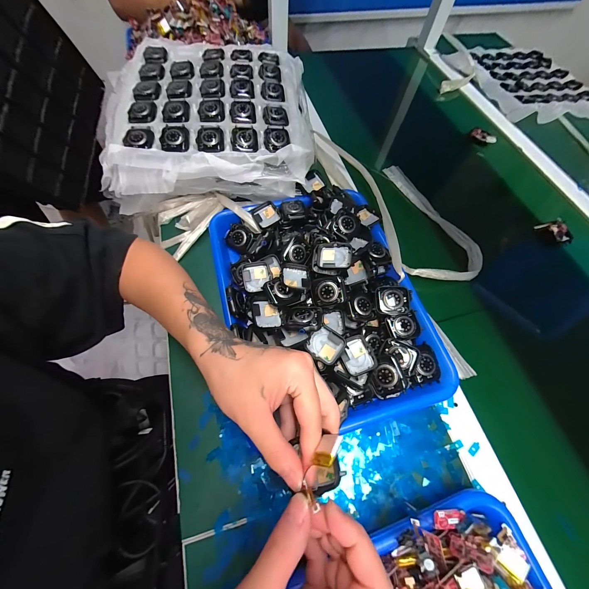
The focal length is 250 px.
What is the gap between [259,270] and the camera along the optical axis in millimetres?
340

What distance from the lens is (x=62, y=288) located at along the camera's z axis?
24.5 centimetres

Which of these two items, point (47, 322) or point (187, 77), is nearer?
point (47, 322)

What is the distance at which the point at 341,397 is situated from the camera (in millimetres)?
269

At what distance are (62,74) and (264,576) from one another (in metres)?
0.915

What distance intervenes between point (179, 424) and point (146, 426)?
0.140m

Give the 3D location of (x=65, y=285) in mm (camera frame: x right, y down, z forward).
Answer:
(-224, -8, 245)

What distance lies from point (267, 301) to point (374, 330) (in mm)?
138

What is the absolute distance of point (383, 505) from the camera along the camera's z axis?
260mm

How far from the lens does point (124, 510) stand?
0.985 feet

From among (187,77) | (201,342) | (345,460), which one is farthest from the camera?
(187,77)

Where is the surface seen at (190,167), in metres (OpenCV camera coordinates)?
(-0.145, -0.177, 0.351)

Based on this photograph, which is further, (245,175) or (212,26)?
(212,26)

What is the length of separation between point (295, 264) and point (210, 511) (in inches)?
11.16

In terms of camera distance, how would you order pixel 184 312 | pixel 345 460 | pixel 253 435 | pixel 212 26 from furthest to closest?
pixel 212 26 > pixel 345 460 > pixel 184 312 > pixel 253 435

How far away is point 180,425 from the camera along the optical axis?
0.927ft

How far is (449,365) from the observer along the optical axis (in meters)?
0.296

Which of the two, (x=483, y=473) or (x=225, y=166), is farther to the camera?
(x=225, y=166)

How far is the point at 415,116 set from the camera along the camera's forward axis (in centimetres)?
85.3

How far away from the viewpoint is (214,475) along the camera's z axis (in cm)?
26.6

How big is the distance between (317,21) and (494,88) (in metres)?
0.891

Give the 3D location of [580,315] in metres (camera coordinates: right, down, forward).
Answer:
(0.705, 0.051, 0.621)

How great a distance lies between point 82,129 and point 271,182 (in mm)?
577
